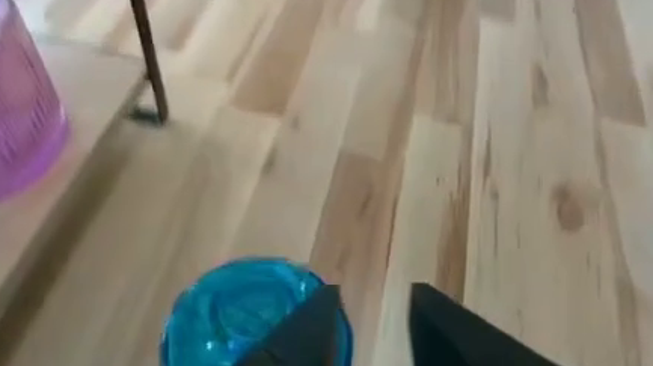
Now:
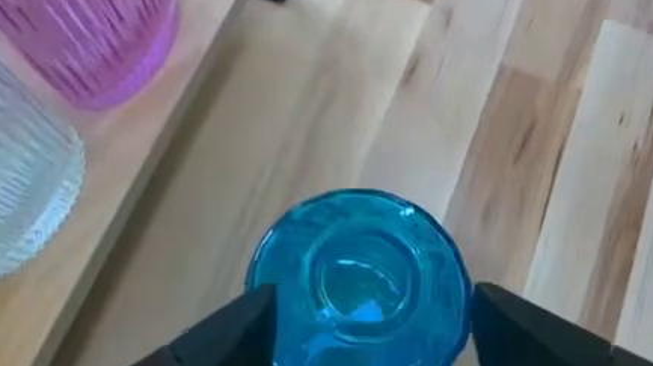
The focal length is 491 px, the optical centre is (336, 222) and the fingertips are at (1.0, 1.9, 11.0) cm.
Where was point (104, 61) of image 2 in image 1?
[4, 159]
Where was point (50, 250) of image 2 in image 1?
out of view
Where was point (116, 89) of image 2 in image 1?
[12, 181]
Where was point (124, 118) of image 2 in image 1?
[18, 206]
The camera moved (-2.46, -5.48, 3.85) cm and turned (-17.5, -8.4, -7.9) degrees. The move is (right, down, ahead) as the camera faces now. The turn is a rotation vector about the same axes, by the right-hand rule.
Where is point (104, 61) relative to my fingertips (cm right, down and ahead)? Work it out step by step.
Match in image 1: (4, 159)
Lens distortion: small
Corrected for the turn = (4, 159) rotated by (17.5, 8.4, 7.9) degrees = (95, -35)
Parallax in y = -35 − 61 = -96 px
Pixels from centre = -35 − 222 = -257 px
Depth = (focal length × move down − pixels from centre × move ahead) / parallax = (491 × (-5.48) − (-257) × 3.85) / (-96) = (-2690.68 − (-989.45)) / (-96) = -1701.23 / (-96) = 17.7 cm
Right of the camera = (x − centre x) × depth / focal length = (104 − 336) × 17.7 / 491 = -8.4 cm
Down from the camera = (y − centre y) × depth / focal length = (61 − 222) × 17.7 / 491 = -5.8 cm
From the fingertips = (right, down, depth) − fingertips = (-8.4, -5.8, 17.7) − (1.0, 1.9, 11.0) = (-9.4, -7.7, 6.7) cm
If I closed now, would that point be between the fingertips? no
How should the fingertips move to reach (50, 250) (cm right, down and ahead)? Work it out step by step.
Match in image 1: out of view, so can't triangulate
Estimated depth ≈ 17.5 cm
Right of the camera = (x − centre x) × depth / focal length = (50 − 336) × 17.5 / 491 = -10.2 cm
Down from the camera = (y − centre y) × depth / focal length = (250 − 222) × 17.5 / 491 = 1.0 cm
From the fingertips = (right, down, depth) − fingertips = (-10.2, 1.0, 17.5) − (1.0, 1.9, 11.0) = (-11.2, -0.9, 6.5) cm
If I closed now, would that point be between the fingertips? no
